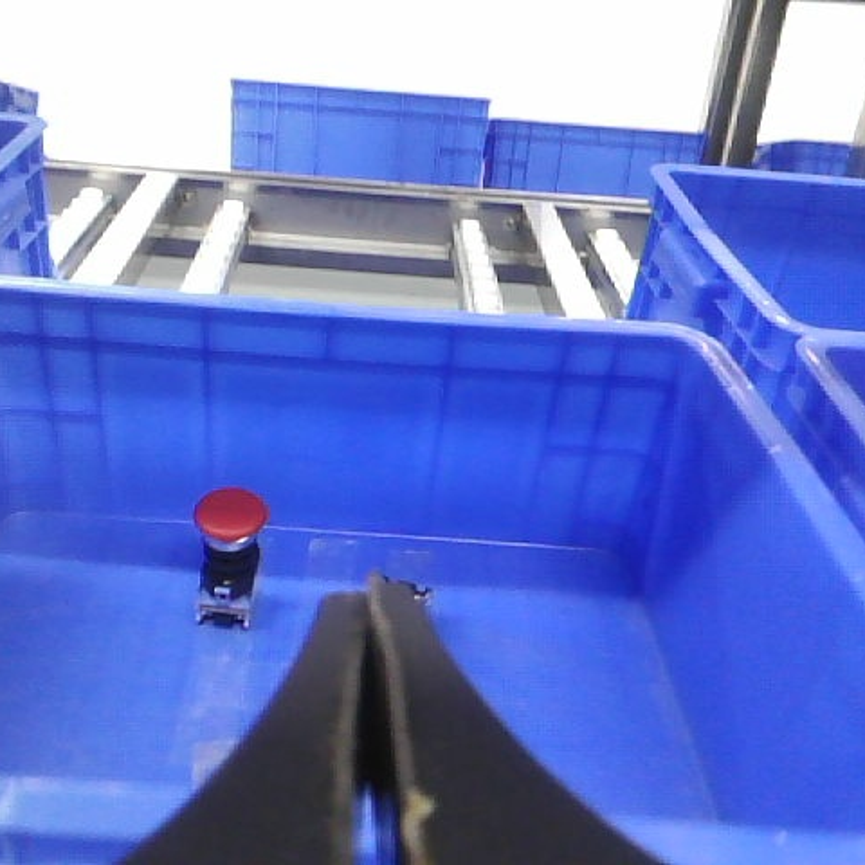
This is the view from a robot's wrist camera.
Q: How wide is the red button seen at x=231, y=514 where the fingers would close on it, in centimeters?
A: 4 centimeters
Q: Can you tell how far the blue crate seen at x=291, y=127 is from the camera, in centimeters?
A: 147 centimeters
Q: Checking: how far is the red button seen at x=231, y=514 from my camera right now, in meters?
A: 0.47 meters
